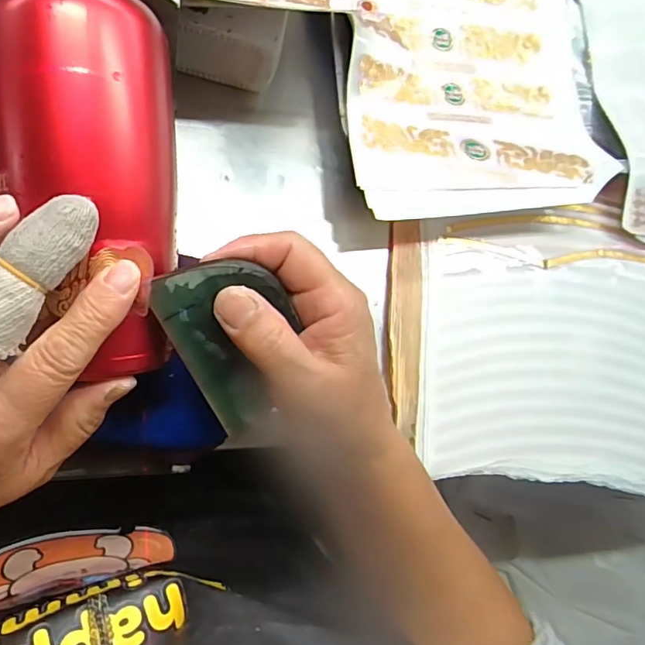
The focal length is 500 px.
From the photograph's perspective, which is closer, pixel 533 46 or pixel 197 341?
pixel 197 341

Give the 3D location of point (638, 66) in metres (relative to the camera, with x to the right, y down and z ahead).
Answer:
(0.266, -0.224, 0.506)

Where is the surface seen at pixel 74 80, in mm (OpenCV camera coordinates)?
(-106, -102, 198)

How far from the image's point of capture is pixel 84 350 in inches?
6.97

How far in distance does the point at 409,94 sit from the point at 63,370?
1.082 ft

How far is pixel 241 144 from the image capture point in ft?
1.175

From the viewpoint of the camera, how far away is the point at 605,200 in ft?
1.473

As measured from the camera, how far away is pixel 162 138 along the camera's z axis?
223 mm

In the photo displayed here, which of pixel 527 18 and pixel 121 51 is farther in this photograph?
pixel 527 18

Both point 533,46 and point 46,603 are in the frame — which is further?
point 533,46

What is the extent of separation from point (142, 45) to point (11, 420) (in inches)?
6.64

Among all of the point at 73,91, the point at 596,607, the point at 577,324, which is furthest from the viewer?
the point at 596,607

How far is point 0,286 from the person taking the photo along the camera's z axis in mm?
155

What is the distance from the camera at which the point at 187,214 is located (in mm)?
329

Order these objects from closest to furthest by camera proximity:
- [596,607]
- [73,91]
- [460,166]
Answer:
[73,91] → [460,166] → [596,607]

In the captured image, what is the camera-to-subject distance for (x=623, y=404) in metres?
0.422

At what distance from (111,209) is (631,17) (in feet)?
1.656

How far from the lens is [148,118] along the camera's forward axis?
0.217 meters

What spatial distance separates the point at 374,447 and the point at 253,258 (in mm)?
108

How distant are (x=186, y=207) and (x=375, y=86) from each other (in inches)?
6.35

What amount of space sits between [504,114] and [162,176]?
0.304 m

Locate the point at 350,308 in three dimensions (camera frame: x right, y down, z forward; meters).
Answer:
(0.009, -0.006, 0.231)

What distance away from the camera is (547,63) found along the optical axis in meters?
0.453
